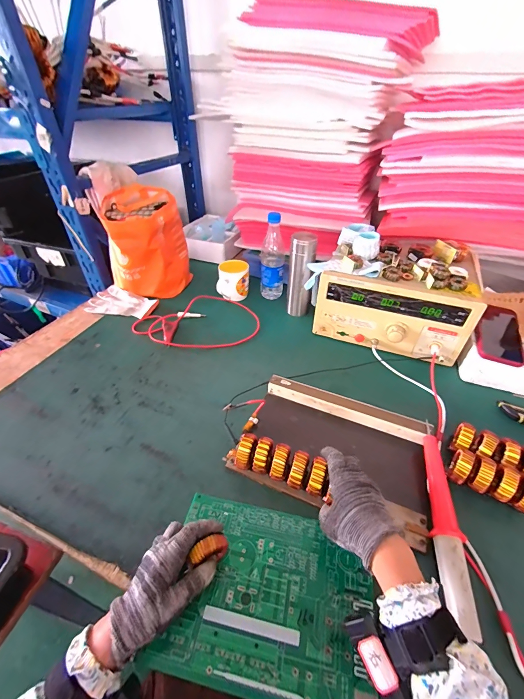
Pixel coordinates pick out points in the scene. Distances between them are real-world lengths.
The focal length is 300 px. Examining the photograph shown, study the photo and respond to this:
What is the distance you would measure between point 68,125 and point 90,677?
3.238ft

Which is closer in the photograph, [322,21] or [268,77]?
[322,21]

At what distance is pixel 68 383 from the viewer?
0.616 meters

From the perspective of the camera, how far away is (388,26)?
24.02 inches

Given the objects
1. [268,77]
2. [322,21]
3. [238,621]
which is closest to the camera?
[238,621]

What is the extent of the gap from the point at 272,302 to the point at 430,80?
0.597 meters

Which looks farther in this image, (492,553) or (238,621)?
(492,553)

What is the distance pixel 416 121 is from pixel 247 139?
1.461ft

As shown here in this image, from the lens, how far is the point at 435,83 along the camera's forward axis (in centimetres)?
64.7

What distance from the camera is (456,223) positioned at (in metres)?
0.715

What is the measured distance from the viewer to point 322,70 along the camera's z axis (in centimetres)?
71.5

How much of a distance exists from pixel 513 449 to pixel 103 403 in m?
0.705

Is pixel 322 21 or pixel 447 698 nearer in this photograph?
pixel 447 698

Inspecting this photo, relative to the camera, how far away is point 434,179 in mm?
711

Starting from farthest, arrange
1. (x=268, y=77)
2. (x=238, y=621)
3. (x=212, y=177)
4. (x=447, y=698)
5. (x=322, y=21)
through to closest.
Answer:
(x=212, y=177) → (x=268, y=77) → (x=322, y=21) → (x=238, y=621) → (x=447, y=698)

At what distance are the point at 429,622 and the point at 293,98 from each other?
1.046 metres

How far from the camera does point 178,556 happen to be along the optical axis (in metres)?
0.345

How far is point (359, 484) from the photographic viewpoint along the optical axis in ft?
1.227

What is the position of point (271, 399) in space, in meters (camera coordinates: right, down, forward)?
(0.018, 0.099, 0.591)

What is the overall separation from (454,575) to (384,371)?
37.0 cm

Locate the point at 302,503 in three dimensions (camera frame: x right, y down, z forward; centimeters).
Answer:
(6.1, 22.8, 44.7)

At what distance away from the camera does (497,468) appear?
0.445m

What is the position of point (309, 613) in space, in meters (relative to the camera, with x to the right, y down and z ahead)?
(0.055, 0.308, 0.353)
